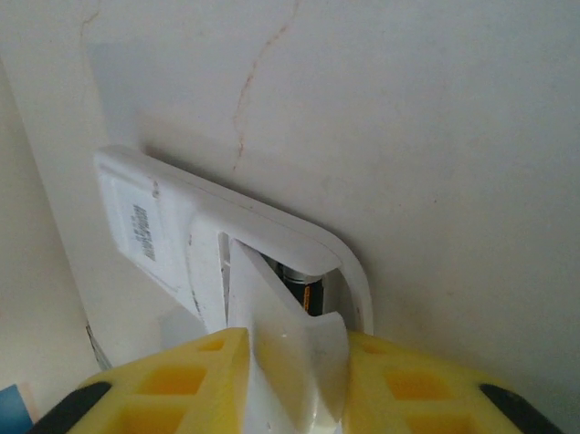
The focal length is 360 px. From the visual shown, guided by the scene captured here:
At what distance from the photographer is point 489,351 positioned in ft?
0.227

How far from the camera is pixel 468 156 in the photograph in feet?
0.202

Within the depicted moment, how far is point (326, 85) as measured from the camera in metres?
0.081

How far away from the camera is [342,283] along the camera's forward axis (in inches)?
3.49

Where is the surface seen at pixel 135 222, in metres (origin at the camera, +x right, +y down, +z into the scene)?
(-0.065, 0.002, 0.150)

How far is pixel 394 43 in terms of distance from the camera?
66 mm

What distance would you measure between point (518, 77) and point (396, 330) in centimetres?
5.9

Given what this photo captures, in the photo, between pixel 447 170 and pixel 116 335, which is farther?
pixel 116 335

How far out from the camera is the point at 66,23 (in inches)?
8.55

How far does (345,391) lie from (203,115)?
97mm

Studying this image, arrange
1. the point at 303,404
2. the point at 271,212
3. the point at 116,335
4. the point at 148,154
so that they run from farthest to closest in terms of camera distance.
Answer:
the point at 116,335 > the point at 148,154 > the point at 271,212 > the point at 303,404

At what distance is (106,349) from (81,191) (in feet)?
1.040

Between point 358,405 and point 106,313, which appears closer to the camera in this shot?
point 358,405

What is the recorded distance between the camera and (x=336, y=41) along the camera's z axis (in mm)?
75

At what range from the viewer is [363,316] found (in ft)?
0.286

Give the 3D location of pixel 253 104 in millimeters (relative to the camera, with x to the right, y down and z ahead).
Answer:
(-10, -32, 102)

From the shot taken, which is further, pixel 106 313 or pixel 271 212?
pixel 106 313

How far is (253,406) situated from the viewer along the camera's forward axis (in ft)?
0.328

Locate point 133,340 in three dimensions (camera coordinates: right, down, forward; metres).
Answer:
(-0.154, 0.122, 0.352)

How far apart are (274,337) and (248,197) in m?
0.050

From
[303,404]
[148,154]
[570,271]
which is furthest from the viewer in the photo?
[148,154]
